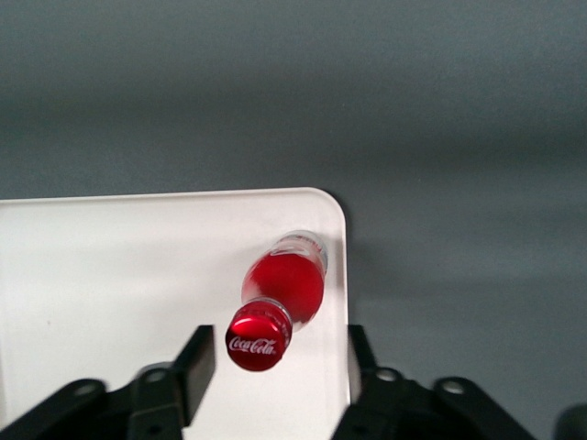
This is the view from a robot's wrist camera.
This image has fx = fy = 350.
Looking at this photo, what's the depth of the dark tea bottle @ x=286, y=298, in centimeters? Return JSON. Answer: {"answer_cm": null}
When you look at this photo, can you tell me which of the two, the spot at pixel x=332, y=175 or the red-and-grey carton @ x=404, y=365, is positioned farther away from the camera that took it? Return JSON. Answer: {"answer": null}
distance from camera to the spot at pixel x=392, y=383, in centimeters? Return JSON. Answer: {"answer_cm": 9.9}
How far off is the spot at pixel x=504, y=36 from whoever took this picture, in centimeters? Return JSON. Answer: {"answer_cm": 29.8}
